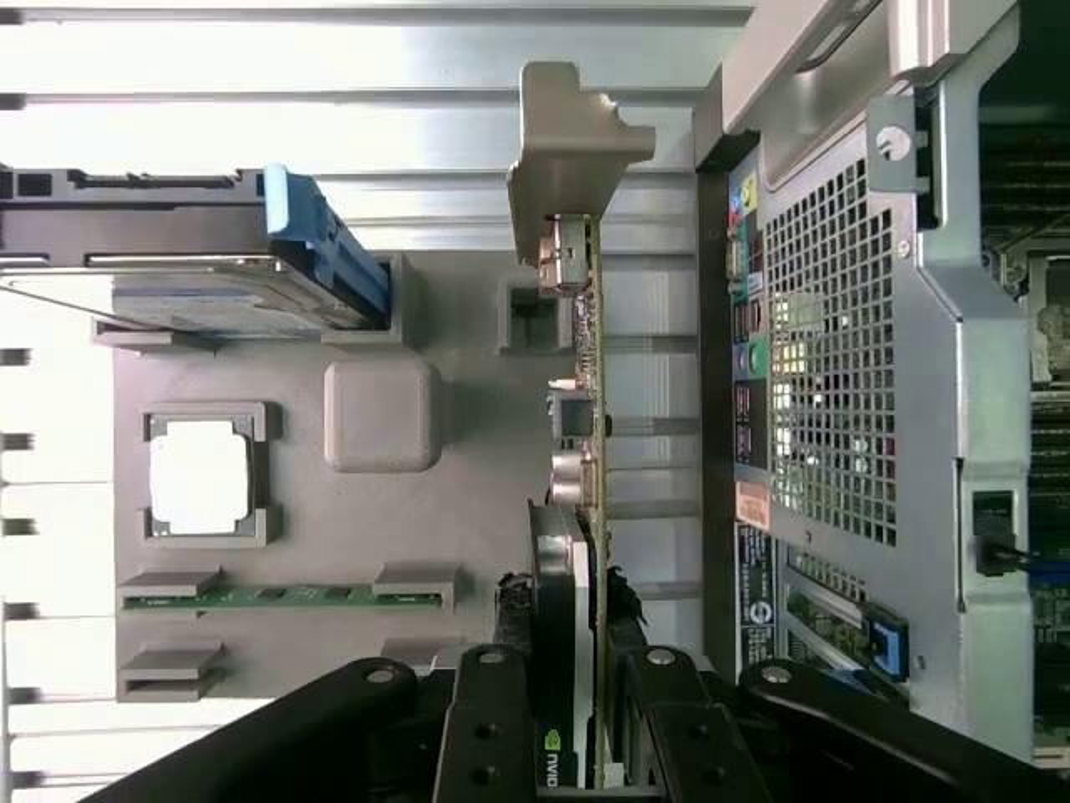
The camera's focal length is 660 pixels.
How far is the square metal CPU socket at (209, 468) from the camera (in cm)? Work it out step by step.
True size ≈ 6.4 cm
Edges: (209, 404), (209, 547)
Apparent size = 547 - 404 = 143 px
Depth = focal length × true size / apparent size = 660 × 6.4 / 143 = 29.5 cm
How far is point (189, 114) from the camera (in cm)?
31.3
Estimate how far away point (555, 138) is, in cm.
11.7
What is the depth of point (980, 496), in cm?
15.2
